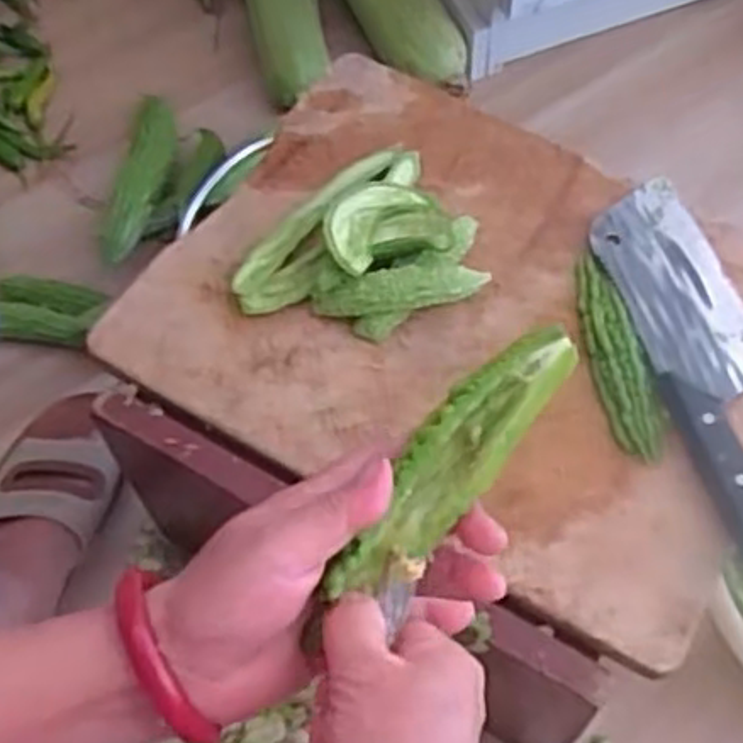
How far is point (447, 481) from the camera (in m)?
0.41
